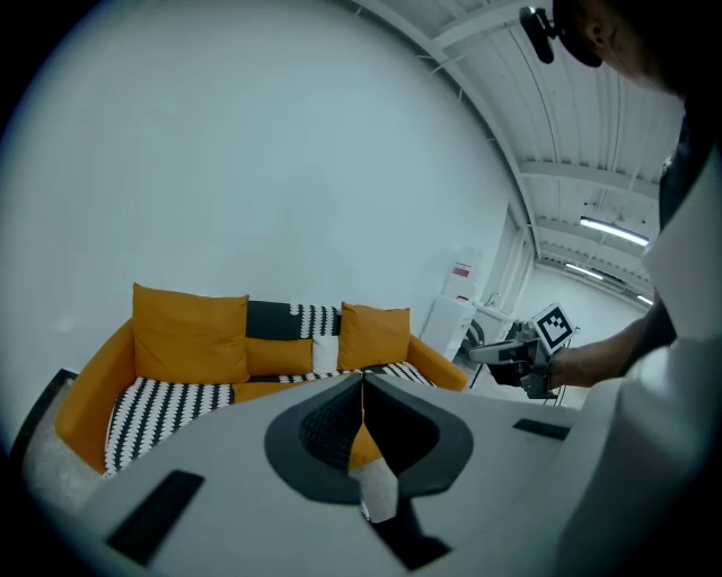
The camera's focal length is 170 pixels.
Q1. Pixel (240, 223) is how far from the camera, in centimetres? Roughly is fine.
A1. 64 cm

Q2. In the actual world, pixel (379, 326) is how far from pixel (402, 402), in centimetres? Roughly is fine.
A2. 90 cm

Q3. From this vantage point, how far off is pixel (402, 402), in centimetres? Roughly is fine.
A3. 7 cm

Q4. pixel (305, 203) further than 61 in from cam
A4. No

